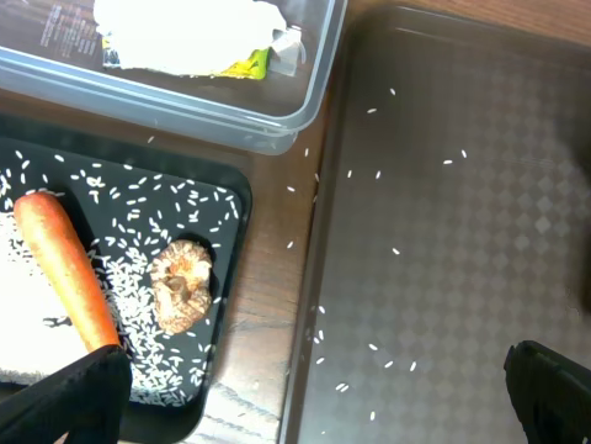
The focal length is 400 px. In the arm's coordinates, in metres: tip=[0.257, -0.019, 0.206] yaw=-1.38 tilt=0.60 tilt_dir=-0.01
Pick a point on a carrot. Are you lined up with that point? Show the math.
Carrot: pixel (41, 216)
Where the gripper would land if lowered vertically: (280, 301)
Error right in the image ≈ -0.161 m
Error up in the image ≈ 0.057 m
Image right, in the arm's axes = (cos(yaw), sin(yaw)) = (cos(-1.38), sin(-1.38)) = (0.190, -0.982)
Image up, in the arm's axes = (-sin(yaw), cos(yaw)) = (0.982, 0.190)
Move = error right · image right + error up · image up = -0.161 · (0.190, -0.982) + 0.057 · (0.982, 0.190) = (0.025, 0.169) m
New position = tip + move = (0.257, -0.019) + (0.025, 0.169) = (0.282, 0.150) m
Distance to move = √(0.025² + 0.169²) = 0.171 m
Lined up (within 0.02 m)? 0.171 ≥ 0.02, so no
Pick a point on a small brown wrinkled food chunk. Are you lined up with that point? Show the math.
Small brown wrinkled food chunk: pixel (181, 264)
Where the gripper would land if lowered vertically: (280, 301)
Error right in the image ≈ -0.070 m
Error up in the image ≈ 0.027 m
Image right, in the arm's axes = (cos(yaw), sin(yaw)) = (cos(-1.38), sin(-1.38)) = (0.190, -0.982)
Image up, in the arm's axes = (-sin(yaw), cos(yaw)) = (0.982, 0.190)
Move = error right · image right + error up · image up = -0.070 · (0.190, -0.982) + 0.027 · (0.982, 0.190) = (0.013, 0.074) m
New position = tip + move = (0.257, -0.019) + (0.013, 0.074) = (0.270, 0.055) m
Distance to move = √(0.013² + 0.074²) = 0.075 m
Lined up (within 0.02 m)? 0.075 ≥ 0.02, so no
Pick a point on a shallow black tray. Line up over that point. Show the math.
Shallow black tray: pixel (498, 221)
Where the gripper would land if lowered vertically: (280, 301)
Error right in the image ≈ 0.178 m
Error up in the image ≈ 0.066 m
Image right, in the arm's axes = (cos(yaw), sin(yaw)) = (cos(-1.38), sin(-1.38)) = (0.190, -0.982)
Image up, in the arm's axes = (-sin(yaw), cos(yaw)) = (0.982, 0.190)
Move = error right · image right + error up · image up = 0.178 · (0.190, -0.982) + 0.066 · (0.982, 0.190) = (0.099, -0.162) m
New position = tip + move = (0.257, -0.019) + (0.099, -0.162) = (0.356, -0.181) m
Distance to move = √(0.099² + (-0.162)²) = 0.190 m
Lined up before moving (within 0.02 m)? 0.190 ≥ 0.02, so no
